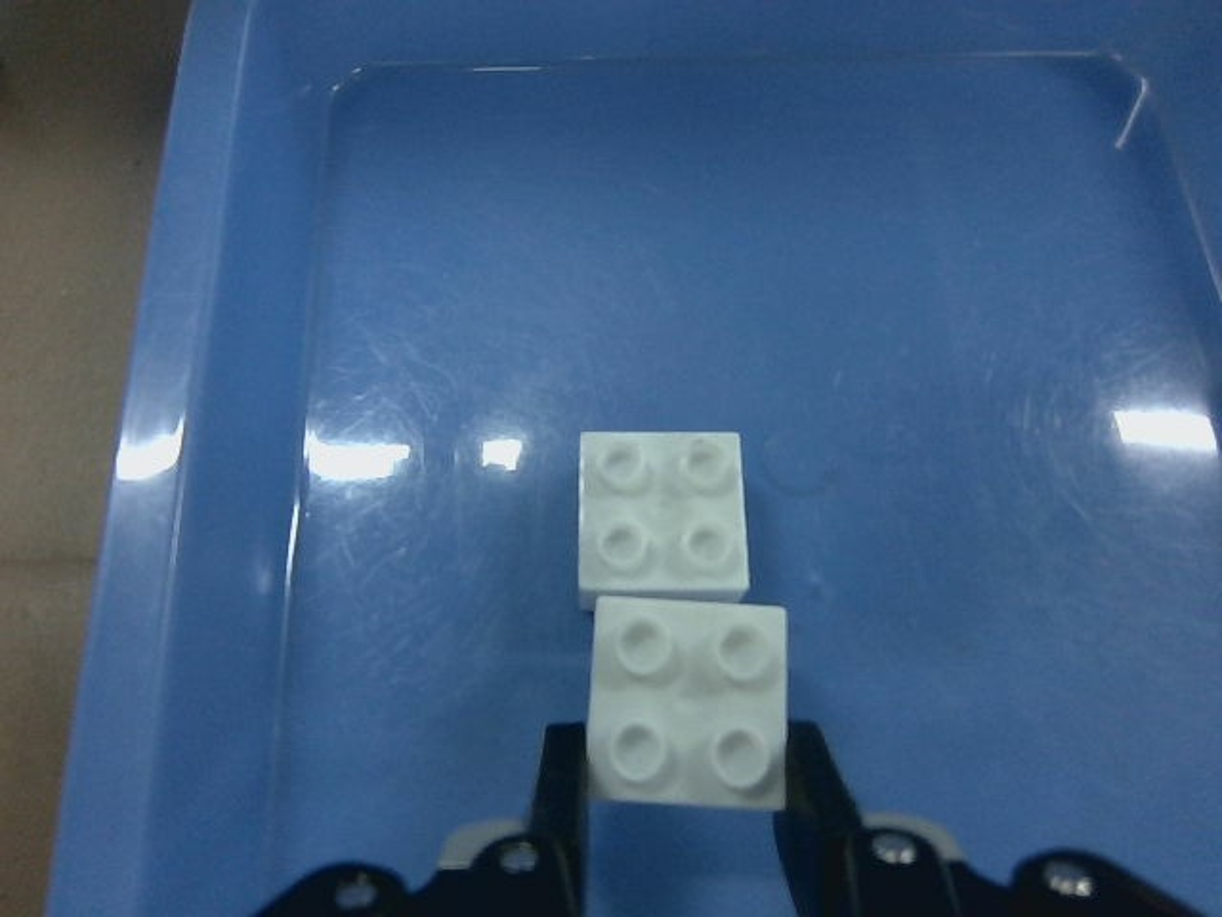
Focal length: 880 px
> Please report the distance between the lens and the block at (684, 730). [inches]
The range from the camera to the block at (684, 730) is 5.6 in.
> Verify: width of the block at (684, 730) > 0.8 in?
Yes.
